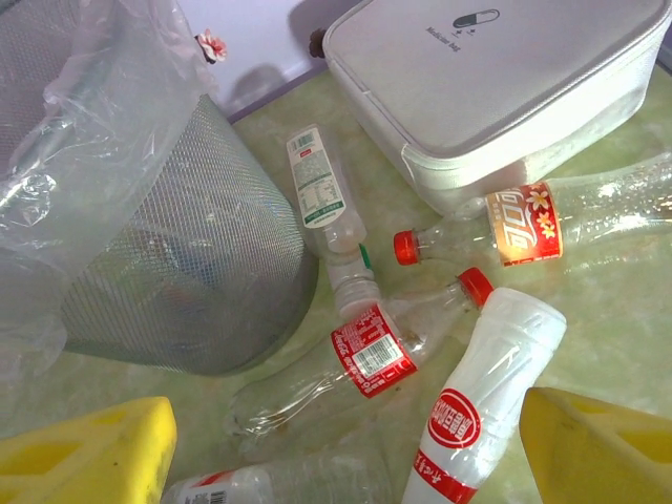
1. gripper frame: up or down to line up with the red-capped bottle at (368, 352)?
Down.
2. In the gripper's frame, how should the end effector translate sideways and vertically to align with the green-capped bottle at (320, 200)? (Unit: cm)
Left 1.9cm, down 4.4cm.
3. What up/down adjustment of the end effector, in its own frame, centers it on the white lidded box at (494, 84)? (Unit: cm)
Up 5.8cm.
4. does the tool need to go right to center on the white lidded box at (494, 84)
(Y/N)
Y.
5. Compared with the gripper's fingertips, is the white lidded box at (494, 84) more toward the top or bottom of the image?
Top.
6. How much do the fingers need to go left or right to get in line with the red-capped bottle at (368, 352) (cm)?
Right 2.0cm.
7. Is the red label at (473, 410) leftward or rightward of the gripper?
Right.
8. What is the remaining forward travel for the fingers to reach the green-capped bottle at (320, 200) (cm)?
30.1cm.
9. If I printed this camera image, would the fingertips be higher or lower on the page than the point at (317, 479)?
Higher.
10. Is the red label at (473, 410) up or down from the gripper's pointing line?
Down.
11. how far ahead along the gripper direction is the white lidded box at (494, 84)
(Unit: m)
0.284m.
